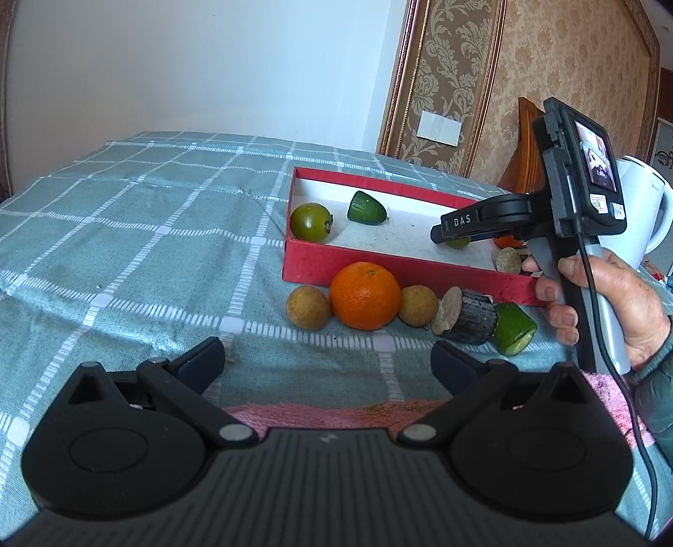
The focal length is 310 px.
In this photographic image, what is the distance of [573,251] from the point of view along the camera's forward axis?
168 millimetres

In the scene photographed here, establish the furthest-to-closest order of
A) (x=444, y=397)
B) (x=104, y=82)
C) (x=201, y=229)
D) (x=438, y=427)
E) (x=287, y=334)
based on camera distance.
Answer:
1. (x=104, y=82)
2. (x=201, y=229)
3. (x=287, y=334)
4. (x=444, y=397)
5. (x=438, y=427)

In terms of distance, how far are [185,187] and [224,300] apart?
21.9 centimetres

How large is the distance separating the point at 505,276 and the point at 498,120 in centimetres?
112.7

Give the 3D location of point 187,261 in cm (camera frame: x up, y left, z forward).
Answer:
(0.3, 10.5, 21.8)

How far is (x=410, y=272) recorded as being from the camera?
0.717ft

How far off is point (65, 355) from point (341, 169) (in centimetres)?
48.3

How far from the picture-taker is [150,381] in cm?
7.7

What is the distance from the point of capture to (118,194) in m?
0.294

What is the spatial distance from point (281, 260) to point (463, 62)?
999mm

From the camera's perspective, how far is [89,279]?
0.174 metres

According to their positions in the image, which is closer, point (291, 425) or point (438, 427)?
point (438, 427)

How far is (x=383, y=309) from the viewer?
0.590 ft

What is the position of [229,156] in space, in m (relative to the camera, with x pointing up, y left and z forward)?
(0.181, 0.164, 0.480)

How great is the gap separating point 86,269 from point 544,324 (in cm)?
38.2

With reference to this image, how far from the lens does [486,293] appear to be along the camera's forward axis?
0.236 meters

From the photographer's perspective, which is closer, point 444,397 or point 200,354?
point 200,354

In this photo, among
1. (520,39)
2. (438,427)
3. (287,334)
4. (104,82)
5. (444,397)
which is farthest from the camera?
(520,39)

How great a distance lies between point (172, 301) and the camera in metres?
0.178

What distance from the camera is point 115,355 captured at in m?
0.132

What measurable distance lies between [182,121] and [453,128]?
85.8 cm

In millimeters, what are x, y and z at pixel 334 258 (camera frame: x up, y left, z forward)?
(5, -4, 209)
